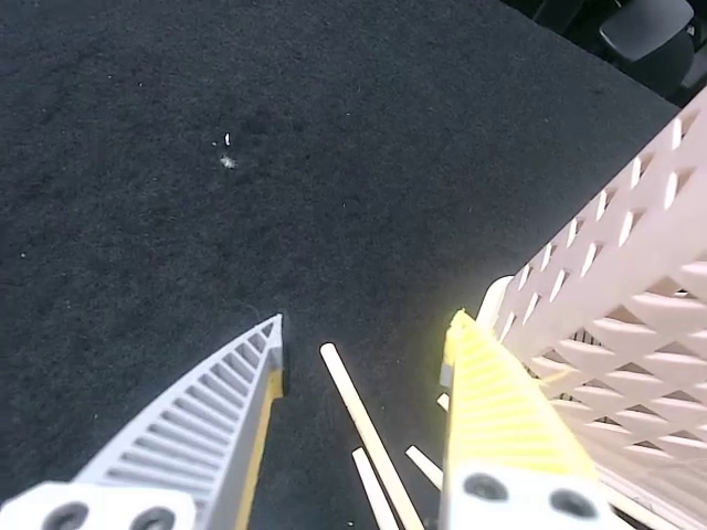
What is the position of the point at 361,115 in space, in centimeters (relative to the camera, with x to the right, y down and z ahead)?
(1.1, -7.8, 27.2)

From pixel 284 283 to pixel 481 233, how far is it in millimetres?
105

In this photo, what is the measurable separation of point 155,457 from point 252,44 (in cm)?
24.5

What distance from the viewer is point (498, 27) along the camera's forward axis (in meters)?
0.36

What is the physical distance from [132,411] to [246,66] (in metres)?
0.18

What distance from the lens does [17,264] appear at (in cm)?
18.3

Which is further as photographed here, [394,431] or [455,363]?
[394,431]

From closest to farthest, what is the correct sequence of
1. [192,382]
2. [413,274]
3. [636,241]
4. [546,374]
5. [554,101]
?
[192,382]
[636,241]
[546,374]
[413,274]
[554,101]

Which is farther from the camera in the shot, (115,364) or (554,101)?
(554,101)

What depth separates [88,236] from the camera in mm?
196

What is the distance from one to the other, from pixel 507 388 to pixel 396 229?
140 mm

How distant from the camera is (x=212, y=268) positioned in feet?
0.66

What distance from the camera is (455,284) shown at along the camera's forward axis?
0.753 feet

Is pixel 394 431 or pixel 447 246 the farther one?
pixel 447 246

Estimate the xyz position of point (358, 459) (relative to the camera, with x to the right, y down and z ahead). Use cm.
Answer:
(0.6, 7.1, 17.8)

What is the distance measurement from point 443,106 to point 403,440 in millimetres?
193

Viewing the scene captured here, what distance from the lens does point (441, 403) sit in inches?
7.73

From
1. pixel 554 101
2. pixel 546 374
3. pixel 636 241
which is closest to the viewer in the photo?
pixel 636 241

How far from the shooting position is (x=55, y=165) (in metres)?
0.21

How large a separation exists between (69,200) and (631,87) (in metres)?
0.37

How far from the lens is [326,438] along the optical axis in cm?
17.9

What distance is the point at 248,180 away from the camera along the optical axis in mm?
230

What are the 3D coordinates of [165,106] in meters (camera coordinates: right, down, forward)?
(-0.083, -0.072, 0.239)
